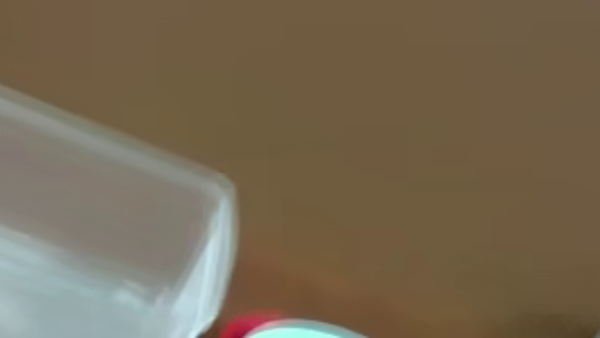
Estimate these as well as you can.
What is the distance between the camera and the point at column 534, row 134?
Depth: 0.602 metres.
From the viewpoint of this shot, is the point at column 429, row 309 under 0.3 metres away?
No
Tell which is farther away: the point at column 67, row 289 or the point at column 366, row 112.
The point at column 366, row 112 lies farther out.
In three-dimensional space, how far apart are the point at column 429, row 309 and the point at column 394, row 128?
About 0.199 metres apart.
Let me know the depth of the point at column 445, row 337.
Around 0.629 metres.
